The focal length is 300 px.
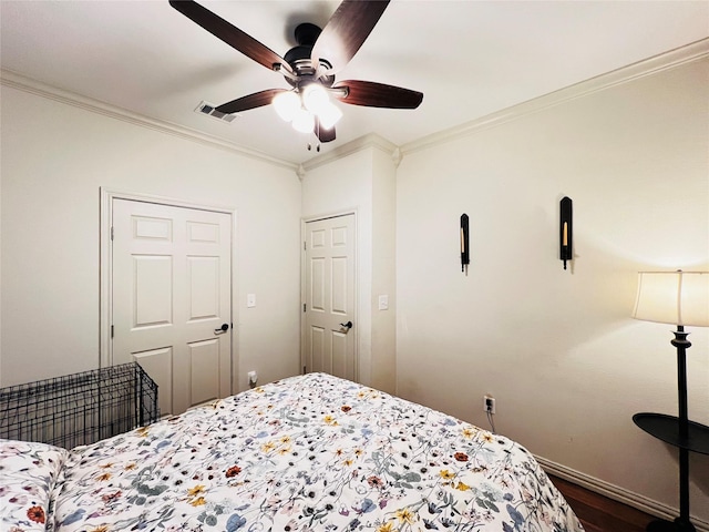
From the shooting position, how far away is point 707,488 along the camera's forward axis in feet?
5.08

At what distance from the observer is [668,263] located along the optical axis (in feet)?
5.41

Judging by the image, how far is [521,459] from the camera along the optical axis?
1168mm

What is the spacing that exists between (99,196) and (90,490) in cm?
194

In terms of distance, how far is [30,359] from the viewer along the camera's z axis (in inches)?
73.8

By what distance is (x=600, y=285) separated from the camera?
184cm

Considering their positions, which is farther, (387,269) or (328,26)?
(387,269)

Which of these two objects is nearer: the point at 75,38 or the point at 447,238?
the point at 75,38

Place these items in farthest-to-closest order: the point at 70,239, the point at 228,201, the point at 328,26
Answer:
the point at 228,201 > the point at 70,239 > the point at 328,26

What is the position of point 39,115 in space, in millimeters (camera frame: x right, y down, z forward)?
(-2033, -968, 1914)

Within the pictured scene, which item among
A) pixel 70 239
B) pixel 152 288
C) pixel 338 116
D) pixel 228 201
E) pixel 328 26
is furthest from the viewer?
pixel 228 201

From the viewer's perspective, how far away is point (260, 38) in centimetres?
153

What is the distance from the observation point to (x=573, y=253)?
1944mm

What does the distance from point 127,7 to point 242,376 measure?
106 inches

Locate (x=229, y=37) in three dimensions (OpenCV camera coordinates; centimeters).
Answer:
(-48, -88, 114)

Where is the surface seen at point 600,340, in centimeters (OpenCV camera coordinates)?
(153, 47, 185)

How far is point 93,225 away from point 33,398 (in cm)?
116

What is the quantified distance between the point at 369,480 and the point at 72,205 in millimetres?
2496

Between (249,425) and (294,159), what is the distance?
8.46ft

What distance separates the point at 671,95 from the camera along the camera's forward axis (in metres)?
1.66

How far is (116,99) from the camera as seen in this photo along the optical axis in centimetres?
207

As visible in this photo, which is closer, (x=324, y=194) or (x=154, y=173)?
(x=154, y=173)

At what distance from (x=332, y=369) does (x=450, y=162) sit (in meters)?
2.23
